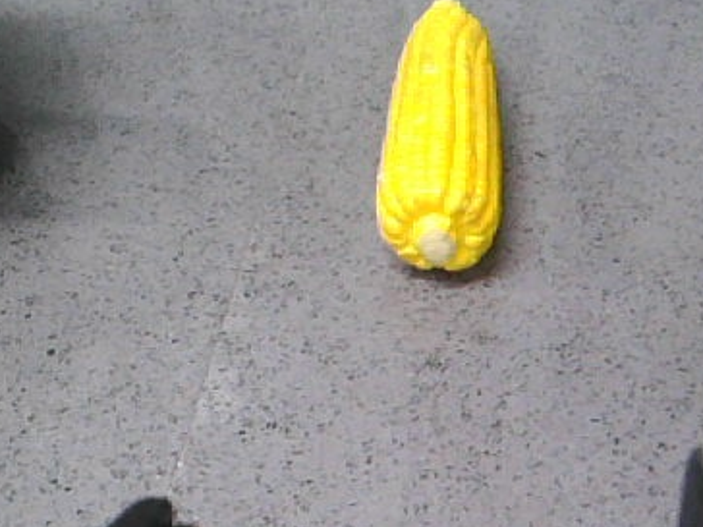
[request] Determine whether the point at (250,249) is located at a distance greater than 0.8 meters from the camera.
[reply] Nope
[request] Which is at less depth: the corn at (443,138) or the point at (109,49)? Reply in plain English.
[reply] Of the corn at (443,138) and the point at (109,49), the shallower in depth is the corn at (443,138).
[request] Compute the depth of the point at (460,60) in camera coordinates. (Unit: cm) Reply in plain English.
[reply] The point at (460,60) is at a depth of 41.6 centimeters.
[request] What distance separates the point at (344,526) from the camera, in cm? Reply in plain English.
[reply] The point at (344,526) is at a depth of 30.7 centimeters.
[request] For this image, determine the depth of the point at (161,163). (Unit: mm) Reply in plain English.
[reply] Measured from the camera, the point at (161,163) is 449 millimeters away.
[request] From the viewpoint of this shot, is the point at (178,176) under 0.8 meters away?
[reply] Yep
